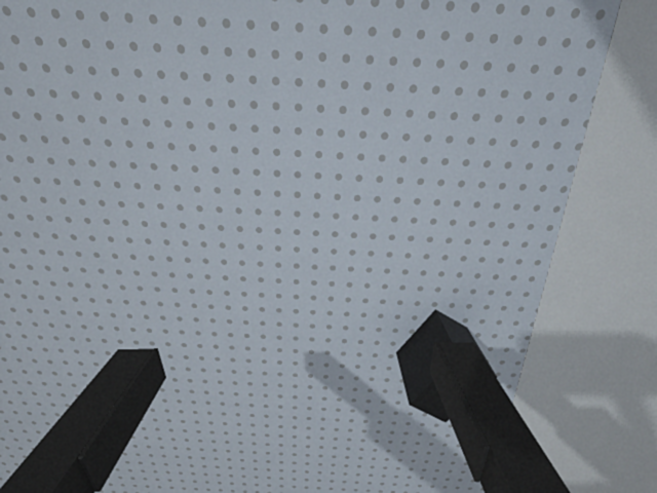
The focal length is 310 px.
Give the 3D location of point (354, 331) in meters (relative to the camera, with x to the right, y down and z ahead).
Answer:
(0.015, 0.049, 0.183)

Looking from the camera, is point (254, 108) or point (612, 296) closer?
point (254, 108)

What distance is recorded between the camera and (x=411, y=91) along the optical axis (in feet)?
0.434

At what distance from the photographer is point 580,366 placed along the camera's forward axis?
19.0cm

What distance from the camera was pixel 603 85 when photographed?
130 mm

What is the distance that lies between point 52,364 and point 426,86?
0.265m

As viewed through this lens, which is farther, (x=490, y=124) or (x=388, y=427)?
(x=388, y=427)

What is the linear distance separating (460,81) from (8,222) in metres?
0.226

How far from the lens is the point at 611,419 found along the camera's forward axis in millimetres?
207

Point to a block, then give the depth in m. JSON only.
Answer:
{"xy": [421, 357], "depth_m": 0.165}

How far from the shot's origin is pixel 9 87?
0.135m

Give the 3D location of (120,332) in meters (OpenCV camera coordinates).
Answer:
(-0.123, 0.051, 0.187)

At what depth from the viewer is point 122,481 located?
0.805 ft

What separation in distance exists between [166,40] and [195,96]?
22 mm

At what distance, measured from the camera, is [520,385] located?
197mm

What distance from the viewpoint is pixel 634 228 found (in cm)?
15.4

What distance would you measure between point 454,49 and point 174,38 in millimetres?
113

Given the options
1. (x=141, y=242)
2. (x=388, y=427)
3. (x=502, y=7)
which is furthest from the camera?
(x=388, y=427)
